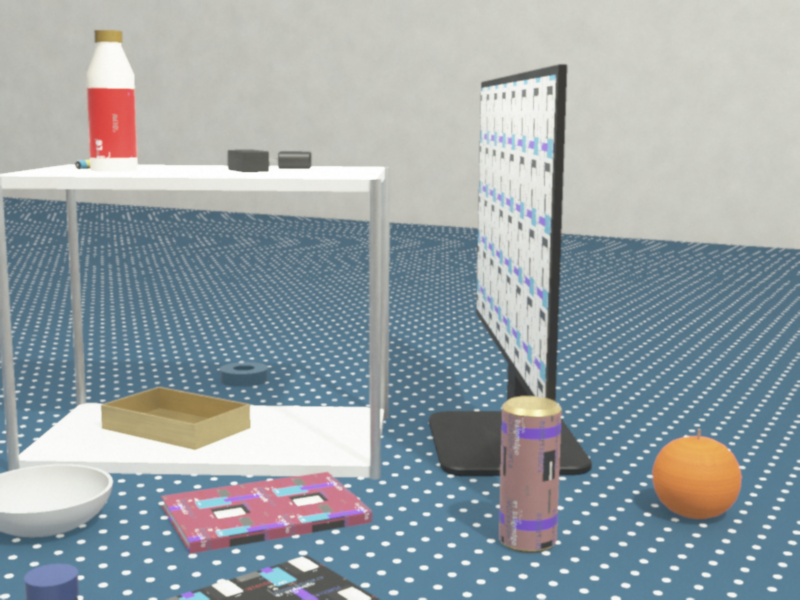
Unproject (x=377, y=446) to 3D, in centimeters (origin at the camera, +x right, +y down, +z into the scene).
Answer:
(-2.4, 15.8, 110.4)

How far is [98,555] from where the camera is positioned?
915 mm

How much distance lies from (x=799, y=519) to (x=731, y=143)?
7.500 ft

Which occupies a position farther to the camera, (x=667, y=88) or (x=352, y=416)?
(x=667, y=88)

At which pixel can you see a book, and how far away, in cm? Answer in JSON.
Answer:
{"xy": [263, 511], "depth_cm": 98.9}

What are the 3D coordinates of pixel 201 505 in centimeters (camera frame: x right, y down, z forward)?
(-19.4, 20.1, 100.3)

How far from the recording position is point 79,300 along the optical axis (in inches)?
51.78

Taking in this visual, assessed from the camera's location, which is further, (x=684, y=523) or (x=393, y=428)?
(x=393, y=428)

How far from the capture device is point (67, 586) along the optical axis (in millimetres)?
591

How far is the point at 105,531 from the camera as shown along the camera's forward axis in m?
0.97

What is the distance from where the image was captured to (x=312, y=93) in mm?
3797

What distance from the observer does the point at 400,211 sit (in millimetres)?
3693

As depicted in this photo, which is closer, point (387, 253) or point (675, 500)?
point (675, 500)

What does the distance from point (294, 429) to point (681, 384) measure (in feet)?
1.99

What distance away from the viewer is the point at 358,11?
11.976 ft

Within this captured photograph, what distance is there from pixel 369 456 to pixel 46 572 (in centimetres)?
53.8

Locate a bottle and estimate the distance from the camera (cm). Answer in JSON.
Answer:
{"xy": [111, 106], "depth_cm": 112.9}

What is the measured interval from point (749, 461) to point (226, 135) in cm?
315.4

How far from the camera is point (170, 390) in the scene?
51.17 inches
